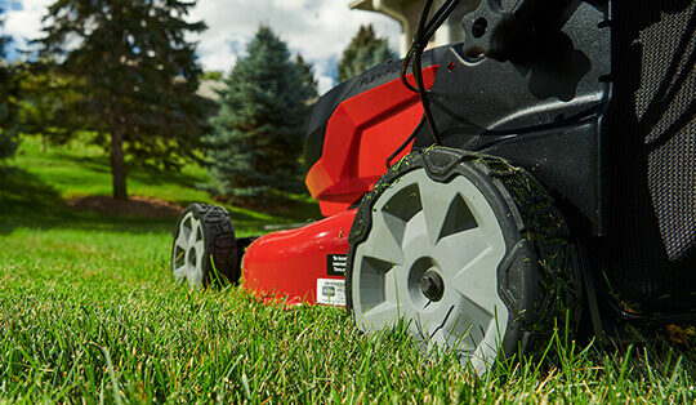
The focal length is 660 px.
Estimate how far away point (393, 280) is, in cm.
87.3
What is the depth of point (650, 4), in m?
0.75
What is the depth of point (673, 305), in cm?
78.6
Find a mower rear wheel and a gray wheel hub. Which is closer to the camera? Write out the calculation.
Mower rear wheel: pixel (460, 256), depth ≈ 78.0 cm
Gray wheel hub: pixel (188, 252), depth ≈ 134.3 cm
Comparison: 78.0 < 134.3
Closer to the camera: mower rear wheel
